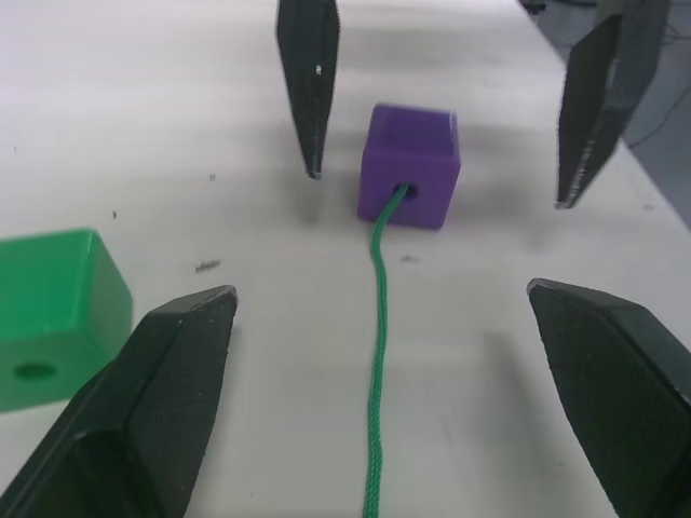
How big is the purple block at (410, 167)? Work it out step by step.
Real size ≈ 3.8 cm
Opposite edges: (403, 223), (418, 109)
Apparent size = √((418 - 403)² + (223 - 109)²) = 115 px
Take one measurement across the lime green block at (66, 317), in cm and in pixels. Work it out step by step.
Real size ≈ 3.8 cm
Opposite edges: (66, 232), (66, 397)
Apparent size = 397 - 232 = 165 px
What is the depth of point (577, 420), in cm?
7.9
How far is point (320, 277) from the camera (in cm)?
12.7
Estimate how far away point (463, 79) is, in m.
0.217
